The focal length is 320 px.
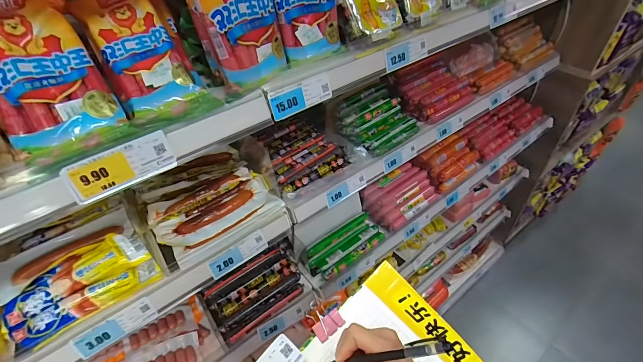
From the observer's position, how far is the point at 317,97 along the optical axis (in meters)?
0.46

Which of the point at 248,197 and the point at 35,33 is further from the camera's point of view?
the point at 248,197

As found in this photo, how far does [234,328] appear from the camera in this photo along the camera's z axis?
0.59m

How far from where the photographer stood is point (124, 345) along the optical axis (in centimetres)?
58.2

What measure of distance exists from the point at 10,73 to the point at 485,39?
103.1 centimetres

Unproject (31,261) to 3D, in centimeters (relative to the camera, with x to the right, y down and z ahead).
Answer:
(-42.7, 11.8, 47.3)

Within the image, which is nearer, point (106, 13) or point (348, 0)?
point (106, 13)

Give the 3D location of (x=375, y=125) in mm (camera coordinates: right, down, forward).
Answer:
(116, -119, 688)

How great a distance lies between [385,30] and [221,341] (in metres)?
0.61

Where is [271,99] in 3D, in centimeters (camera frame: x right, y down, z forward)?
(-6.5, -10.7, 42.2)

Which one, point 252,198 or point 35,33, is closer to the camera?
point 35,33

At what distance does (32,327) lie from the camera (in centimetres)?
41.7

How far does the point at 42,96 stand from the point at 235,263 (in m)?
0.33

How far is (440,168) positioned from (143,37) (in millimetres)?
736

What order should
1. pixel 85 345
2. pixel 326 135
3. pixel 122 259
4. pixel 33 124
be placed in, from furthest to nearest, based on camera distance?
pixel 326 135 > pixel 122 259 > pixel 85 345 > pixel 33 124

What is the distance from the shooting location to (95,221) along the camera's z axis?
558mm

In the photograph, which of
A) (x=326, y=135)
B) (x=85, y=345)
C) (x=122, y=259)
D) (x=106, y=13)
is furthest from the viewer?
(x=326, y=135)

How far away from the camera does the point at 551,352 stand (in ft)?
4.88

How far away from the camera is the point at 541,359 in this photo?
1501 mm

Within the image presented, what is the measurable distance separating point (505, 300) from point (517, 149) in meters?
0.91

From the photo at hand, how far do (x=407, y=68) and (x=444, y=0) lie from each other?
21.3cm

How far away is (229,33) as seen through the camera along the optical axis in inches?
14.52

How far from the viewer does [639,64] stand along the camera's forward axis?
1.37 metres
